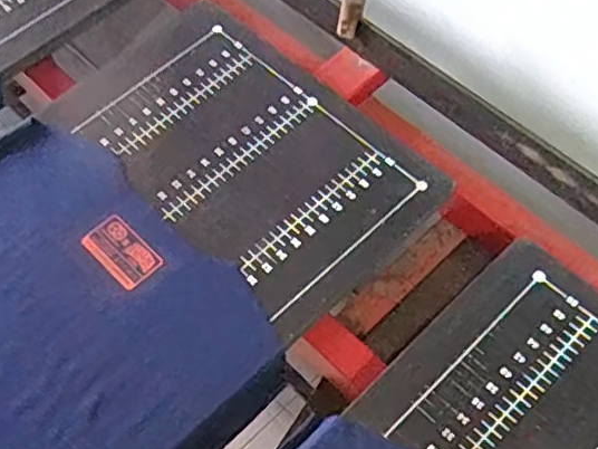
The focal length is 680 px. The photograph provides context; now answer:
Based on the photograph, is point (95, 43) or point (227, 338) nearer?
point (227, 338)

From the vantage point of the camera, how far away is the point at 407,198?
71.5 centimetres

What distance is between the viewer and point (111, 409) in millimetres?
602

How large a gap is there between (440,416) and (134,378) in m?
0.28

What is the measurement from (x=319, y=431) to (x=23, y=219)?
377mm

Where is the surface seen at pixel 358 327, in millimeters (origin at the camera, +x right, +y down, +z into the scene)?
(66, 116, 755)

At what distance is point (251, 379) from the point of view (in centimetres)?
61.2

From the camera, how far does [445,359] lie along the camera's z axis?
0.62 metres

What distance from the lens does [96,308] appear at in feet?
2.13

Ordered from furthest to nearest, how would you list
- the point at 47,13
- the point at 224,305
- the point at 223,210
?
the point at 47,13, the point at 223,210, the point at 224,305

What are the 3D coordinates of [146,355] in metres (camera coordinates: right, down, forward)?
(-0.143, 0.124, 0.623)

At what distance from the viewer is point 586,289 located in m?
0.66

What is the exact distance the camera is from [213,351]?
62.1 cm

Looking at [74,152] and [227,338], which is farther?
[74,152]

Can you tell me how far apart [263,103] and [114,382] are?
354mm

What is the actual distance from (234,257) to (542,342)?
11.89 inches

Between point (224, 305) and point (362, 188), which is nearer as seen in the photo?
point (224, 305)

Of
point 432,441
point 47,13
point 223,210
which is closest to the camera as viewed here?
point 432,441

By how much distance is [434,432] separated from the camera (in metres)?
0.59

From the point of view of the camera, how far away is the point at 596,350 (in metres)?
0.63

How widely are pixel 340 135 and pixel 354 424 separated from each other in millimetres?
320

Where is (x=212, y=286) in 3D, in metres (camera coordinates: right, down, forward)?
(-0.085, 0.061, 0.656)

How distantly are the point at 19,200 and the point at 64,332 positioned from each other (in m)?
0.16
